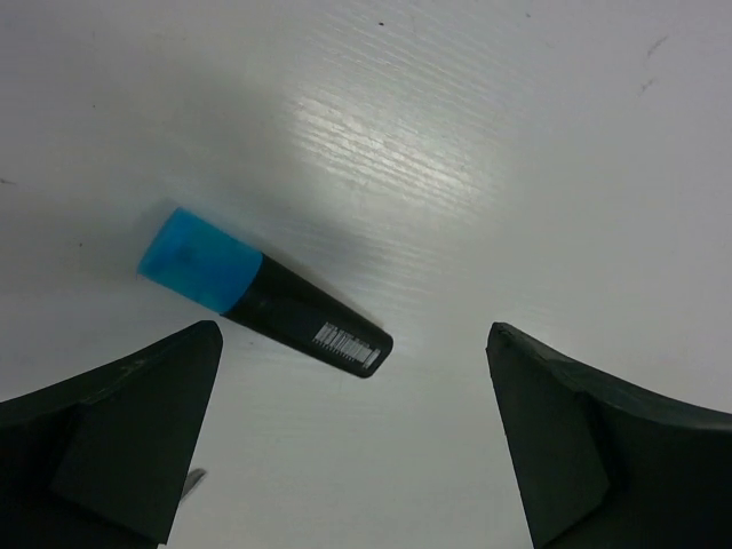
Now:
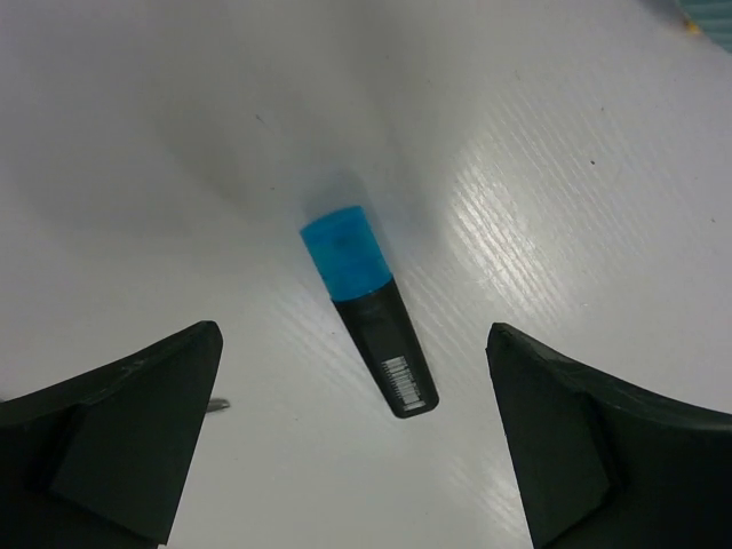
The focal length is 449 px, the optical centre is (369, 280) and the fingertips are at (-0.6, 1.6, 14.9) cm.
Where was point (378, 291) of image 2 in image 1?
[259, 276]
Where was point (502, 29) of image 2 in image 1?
out of view
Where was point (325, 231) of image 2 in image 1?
[162, 252]
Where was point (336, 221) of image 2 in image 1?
[166, 234]
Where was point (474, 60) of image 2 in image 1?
out of view
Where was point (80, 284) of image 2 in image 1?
out of view
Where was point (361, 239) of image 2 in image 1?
[203, 236]
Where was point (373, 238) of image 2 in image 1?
[213, 228]
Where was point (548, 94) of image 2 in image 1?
out of view
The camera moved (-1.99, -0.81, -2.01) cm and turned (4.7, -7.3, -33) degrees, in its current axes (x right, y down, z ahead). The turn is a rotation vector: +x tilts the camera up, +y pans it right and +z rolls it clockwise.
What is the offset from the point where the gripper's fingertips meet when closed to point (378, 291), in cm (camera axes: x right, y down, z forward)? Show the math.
Same point in image 1: (259, 276)
Lens distortion: small
With the camera's turn undone = (259, 276) rotated by (-4.7, 7.3, 33) degrees = (324, 269)
Shift in x = 324 − 378 = -54 px
Pixels from centre = 324 − 369 = -45 px
Depth = (focal length × move right − pixels from centre × move ahead) / shift = (449 × (-1.99) − (-45) × (-2.01)) / (-54) = (-893.51 − 90.45) / (-54) = -983.96 / (-54) = 18.2 cm
Right of the camera = (x − centre x) × depth / focal length = (378 − 369) × 18.2 / 449 = 0.4 cm
Down from the camera = (y − centre y) × depth / focal length = (291 − 280) × 18.2 / 449 = 0.4 cm
Offset = (right, down, depth) − fingertips = (0.4, 0.4, 18.2) − (-0.6, 1.6, 14.9) = (1.0, -1.2, 3.3) cm
Is that point where the fingertips would close? no
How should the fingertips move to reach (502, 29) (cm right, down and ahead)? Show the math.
Same point in image 1: out of view, so can't triangulate
Depth ≈ 15.3 cm
Right of the camera ≈ 4.6 cm
Down from the camera ≈ -8.7 cm
Offset = (right, down, depth) − fingertips = (4.6, -8.7, 15.3) − (-0.6, 1.6, 14.9) = (5.2, -10.3, 0.4) cm
Is that point where the fingertips would close? no
